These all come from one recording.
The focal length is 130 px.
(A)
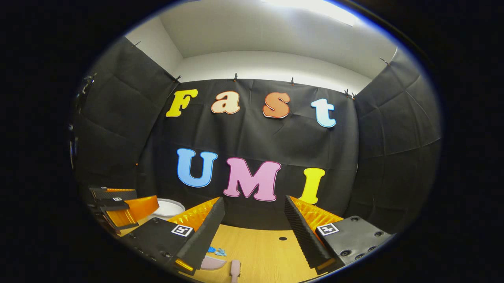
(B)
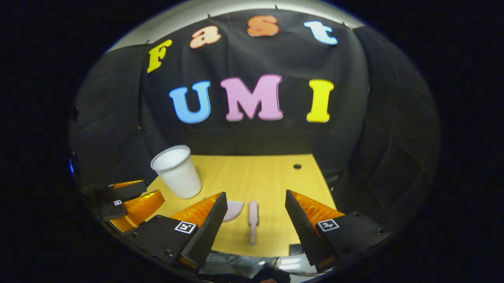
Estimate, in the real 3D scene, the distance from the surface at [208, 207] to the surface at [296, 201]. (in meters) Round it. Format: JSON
{"answer_m": 0.09}
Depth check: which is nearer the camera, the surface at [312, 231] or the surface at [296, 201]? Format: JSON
{"answer": "surface at [312, 231]"}
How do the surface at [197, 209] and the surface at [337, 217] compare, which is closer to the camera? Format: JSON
{"answer": "surface at [337, 217]"}
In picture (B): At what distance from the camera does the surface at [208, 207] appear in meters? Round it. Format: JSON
{"answer_m": 0.10}
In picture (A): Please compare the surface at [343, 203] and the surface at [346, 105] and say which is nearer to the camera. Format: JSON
{"answer": "surface at [343, 203]"}
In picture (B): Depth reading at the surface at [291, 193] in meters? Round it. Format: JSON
{"answer_m": 0.13}
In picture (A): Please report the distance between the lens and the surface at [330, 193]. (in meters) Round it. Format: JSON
{"answer_m": 0.72}
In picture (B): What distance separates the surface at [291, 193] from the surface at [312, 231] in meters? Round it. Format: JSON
{"answer_m": 0.07}
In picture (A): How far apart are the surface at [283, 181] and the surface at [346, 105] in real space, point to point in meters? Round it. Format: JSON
{"answer_m": 0.92}
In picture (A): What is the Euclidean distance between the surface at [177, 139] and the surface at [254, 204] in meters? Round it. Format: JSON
{"answer_m": 0.81}
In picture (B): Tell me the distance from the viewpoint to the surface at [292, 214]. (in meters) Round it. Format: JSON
{"answer_m": 0.11}
